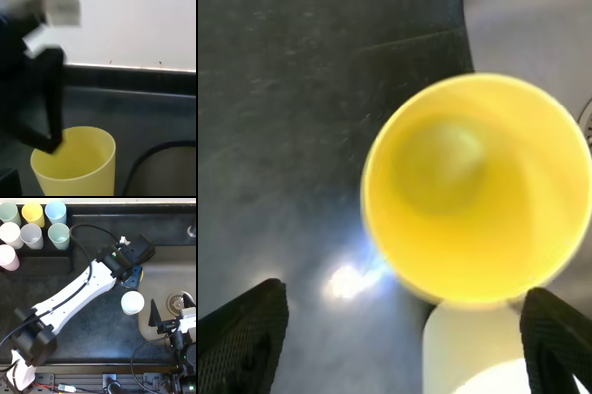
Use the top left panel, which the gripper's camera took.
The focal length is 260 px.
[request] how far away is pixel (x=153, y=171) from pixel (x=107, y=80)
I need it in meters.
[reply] Best guess: 0.256 m.
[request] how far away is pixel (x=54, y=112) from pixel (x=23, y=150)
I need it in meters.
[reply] Best guess: 0.221 m.
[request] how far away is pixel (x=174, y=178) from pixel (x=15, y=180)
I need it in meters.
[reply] Best guess: 0.246 m.
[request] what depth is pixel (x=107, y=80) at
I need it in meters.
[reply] It's roughly 0.539 m from the lens.
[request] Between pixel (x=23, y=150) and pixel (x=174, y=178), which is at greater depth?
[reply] Pixel (x=23, y=150).
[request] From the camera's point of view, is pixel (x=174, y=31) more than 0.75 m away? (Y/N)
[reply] N
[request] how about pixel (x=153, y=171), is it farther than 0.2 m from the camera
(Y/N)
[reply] Y
